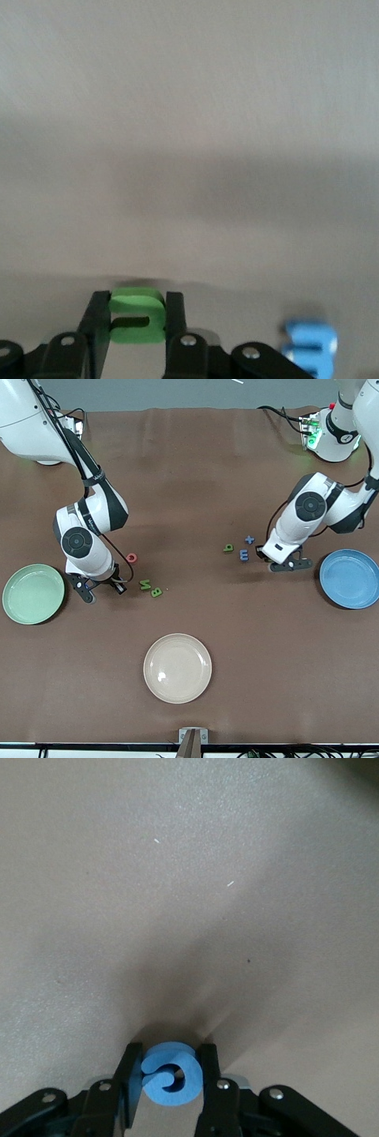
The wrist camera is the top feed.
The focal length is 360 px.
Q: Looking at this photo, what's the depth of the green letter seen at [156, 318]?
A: About 15.9 cm.
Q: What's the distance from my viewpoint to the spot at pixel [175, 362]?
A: About 10.5 cm.
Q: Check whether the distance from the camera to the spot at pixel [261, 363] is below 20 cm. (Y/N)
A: Y.
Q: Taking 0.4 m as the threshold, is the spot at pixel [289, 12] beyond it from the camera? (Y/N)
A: N.
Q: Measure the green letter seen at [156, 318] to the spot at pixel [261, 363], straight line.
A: About 6.4 cm.
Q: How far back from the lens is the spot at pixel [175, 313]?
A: About 14.1 cm.
